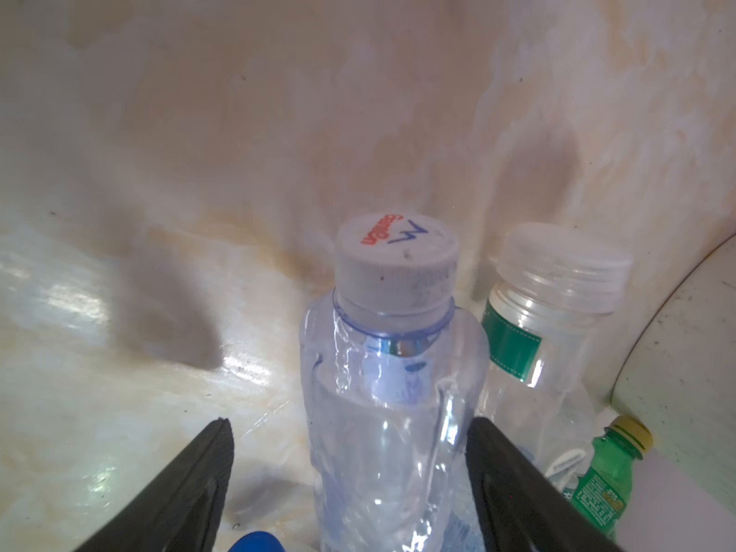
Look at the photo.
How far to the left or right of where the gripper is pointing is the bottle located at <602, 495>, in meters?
Maybe 0.224 m right.

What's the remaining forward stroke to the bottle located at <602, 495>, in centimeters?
About 8.9 cm along the axis.

